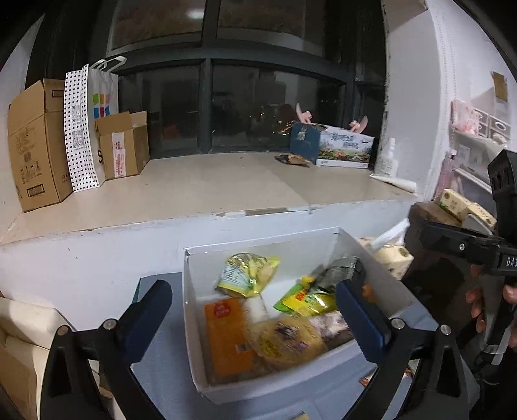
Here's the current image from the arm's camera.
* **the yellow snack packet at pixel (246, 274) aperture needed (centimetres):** 6.3
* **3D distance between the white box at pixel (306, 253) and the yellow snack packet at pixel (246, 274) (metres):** 0.143
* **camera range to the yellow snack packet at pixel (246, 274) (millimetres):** 262
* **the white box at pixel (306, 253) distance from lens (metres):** 0.357
